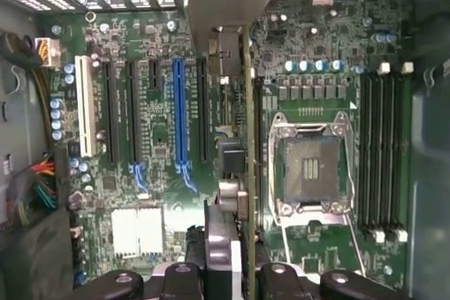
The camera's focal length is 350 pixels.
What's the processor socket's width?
7.4 centimeters.
